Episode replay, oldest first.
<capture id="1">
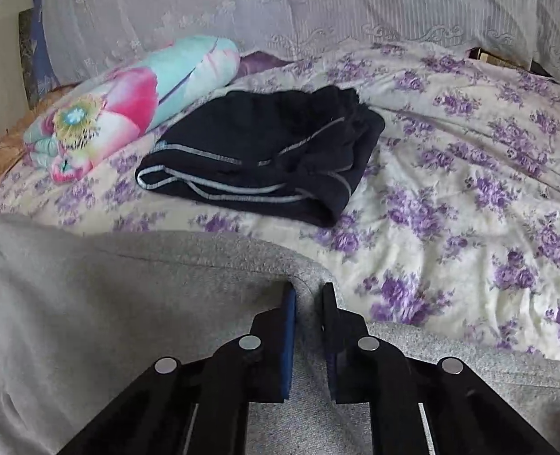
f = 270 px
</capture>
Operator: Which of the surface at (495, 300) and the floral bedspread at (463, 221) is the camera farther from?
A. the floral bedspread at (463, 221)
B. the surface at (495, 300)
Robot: A.
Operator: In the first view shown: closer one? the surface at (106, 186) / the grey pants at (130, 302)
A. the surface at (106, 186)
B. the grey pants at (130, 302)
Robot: B.
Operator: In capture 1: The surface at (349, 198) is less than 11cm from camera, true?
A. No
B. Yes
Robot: A.
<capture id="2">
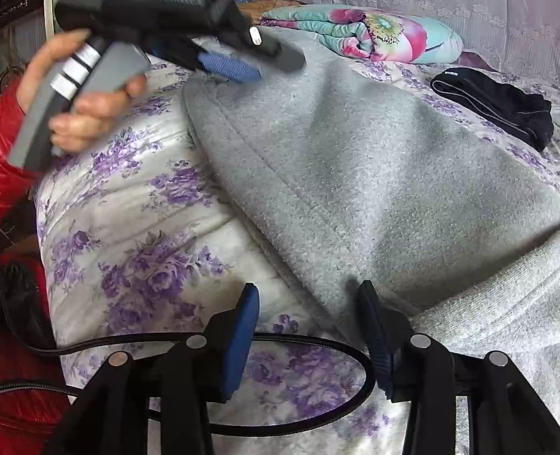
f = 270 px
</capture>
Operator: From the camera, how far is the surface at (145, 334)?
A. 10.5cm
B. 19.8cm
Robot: A.
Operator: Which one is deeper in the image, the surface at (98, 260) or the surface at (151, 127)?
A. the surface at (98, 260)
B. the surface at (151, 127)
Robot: B.
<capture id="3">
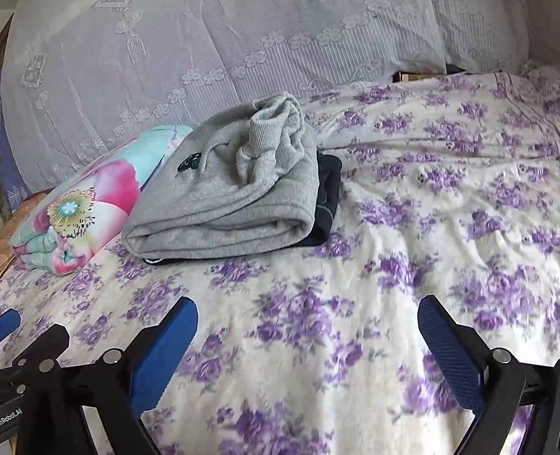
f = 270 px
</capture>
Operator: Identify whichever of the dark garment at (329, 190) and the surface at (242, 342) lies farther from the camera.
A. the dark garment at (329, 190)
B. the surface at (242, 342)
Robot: A.
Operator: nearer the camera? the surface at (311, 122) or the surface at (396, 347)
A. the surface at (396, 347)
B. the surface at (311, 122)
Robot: A.
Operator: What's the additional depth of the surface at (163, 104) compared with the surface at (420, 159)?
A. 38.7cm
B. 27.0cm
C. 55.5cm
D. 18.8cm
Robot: B.
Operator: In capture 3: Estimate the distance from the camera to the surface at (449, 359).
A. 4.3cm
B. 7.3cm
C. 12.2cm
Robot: B.
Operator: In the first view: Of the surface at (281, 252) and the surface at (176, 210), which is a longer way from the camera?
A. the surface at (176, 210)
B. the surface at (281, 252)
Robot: A.
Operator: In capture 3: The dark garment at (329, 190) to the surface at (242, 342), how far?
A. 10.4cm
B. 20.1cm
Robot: B.
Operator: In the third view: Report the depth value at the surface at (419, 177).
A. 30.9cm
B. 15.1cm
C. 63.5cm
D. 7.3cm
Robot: A.
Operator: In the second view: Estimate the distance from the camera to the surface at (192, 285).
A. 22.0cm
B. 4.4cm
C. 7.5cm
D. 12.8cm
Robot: D.
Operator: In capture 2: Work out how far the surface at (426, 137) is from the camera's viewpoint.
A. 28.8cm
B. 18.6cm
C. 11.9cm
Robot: B.
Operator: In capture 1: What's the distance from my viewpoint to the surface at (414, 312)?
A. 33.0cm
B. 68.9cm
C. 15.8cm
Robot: C.
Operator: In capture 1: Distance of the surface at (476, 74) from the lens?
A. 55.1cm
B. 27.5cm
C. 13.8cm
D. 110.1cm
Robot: B.
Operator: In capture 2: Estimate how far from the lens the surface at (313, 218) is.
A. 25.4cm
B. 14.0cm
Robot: B.
